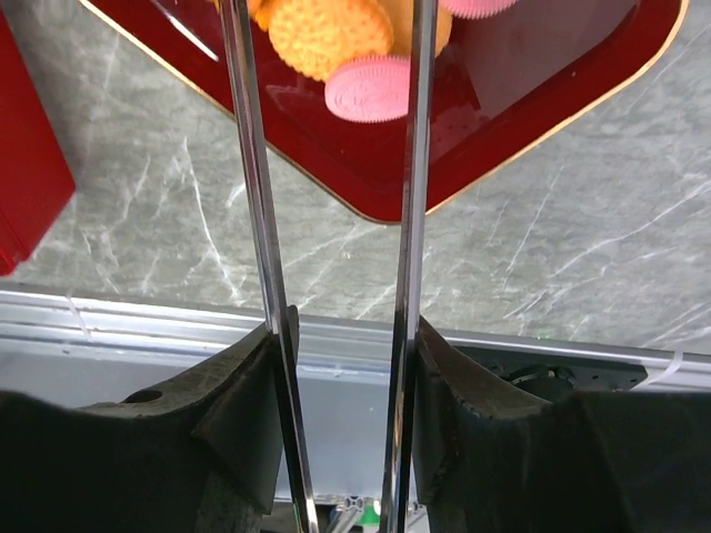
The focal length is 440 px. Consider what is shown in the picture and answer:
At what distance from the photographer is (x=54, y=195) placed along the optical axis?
0.766 ft

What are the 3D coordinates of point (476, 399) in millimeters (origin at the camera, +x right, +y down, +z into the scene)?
(19, 23, 73)

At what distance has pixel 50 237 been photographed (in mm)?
285

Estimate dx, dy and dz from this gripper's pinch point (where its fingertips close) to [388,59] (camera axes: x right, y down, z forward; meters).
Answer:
(0.015, -0.100, 0.023)

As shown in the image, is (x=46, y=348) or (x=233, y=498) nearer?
(x=233, y=498)

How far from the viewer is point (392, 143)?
23.0cm

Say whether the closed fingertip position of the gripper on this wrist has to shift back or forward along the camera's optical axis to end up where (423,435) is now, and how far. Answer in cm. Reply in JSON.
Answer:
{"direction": "back", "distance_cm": 5.7}

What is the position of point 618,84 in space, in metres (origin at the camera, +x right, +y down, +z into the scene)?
(0.109, -0.077, 0.185)

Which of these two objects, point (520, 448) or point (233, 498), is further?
point (233, 498)

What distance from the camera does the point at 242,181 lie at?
251mm

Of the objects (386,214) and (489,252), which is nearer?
(386,214)

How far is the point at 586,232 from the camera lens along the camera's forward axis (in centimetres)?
28.0

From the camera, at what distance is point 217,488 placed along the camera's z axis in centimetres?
7.2

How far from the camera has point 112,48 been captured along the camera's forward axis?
0.641 ft

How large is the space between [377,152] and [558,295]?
0.190 metres

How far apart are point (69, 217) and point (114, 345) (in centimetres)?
15.3

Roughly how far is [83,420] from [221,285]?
11.40 inches

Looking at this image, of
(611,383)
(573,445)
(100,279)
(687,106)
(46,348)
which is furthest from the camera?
(611,383)

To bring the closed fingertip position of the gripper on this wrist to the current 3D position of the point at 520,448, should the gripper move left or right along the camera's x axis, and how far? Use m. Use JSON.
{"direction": "right", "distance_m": 0.021}

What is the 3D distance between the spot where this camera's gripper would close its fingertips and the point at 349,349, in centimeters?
24.0

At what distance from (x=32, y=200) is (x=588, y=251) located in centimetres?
32.8

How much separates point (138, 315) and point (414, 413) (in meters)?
0.309

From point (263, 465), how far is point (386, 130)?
0.564 feet

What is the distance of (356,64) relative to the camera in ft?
0.570

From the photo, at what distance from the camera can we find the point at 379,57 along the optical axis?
17.1 cm

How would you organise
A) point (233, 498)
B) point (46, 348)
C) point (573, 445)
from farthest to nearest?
1. point (46, 348)
2. point (233, 498)
3. point (573, 445)

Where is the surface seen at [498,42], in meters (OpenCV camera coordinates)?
(0.060, -0.098, 0.192)
